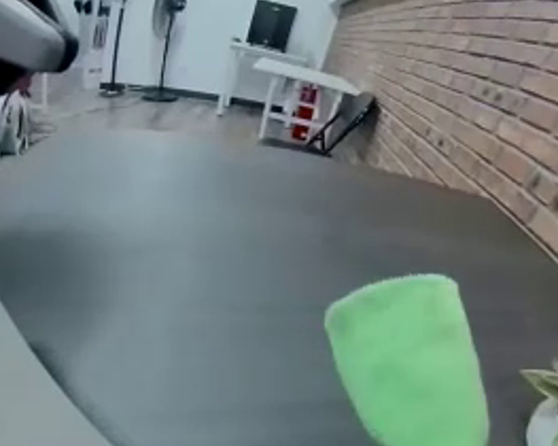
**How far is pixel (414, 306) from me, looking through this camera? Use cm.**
approximately 10.1 cm

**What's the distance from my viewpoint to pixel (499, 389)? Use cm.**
approximately 17.2 cm

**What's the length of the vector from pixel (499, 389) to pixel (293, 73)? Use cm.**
approximately 198.7 cm

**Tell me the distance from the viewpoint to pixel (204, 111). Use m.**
approximately 3.700 m

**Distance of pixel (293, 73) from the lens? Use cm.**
approximately 190.4 cm

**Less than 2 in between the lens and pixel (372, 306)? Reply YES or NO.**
NO

